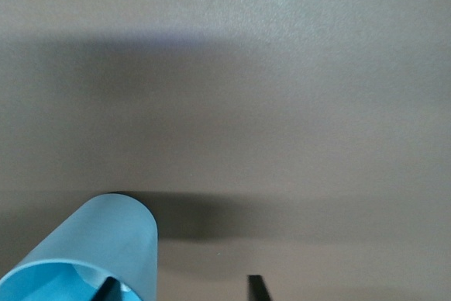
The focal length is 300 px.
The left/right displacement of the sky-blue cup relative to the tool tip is 3.8 cm to the left.
